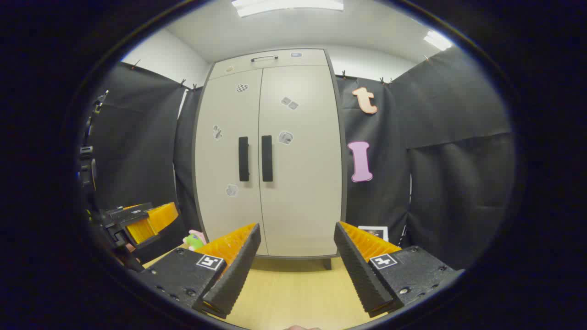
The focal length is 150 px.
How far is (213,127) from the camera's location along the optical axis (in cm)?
44.1

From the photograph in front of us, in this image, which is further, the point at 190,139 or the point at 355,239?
the point at 190,139

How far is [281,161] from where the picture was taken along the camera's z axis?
43.8 centimetres

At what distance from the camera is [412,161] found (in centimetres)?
84.6

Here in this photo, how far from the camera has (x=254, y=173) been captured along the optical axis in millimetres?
445

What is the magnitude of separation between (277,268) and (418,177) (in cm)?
111.9

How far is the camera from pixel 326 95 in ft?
1.388

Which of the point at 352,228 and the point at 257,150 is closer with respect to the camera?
the point at 352,228

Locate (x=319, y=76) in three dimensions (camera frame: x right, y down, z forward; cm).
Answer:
(9.0, -37.4, 42.6)

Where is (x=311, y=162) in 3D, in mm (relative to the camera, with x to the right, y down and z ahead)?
(51, -22, 431)

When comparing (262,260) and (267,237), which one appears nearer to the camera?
(267,237)

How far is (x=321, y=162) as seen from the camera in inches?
16.89

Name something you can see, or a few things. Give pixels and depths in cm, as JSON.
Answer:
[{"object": "shoe cabinet", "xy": [268, 156], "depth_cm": 41.3}]

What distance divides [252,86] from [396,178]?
1109 millimetres

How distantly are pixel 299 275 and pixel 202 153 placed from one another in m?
0.672

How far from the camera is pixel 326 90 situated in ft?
1.389

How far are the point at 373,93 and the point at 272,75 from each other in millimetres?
951

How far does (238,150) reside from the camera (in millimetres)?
444
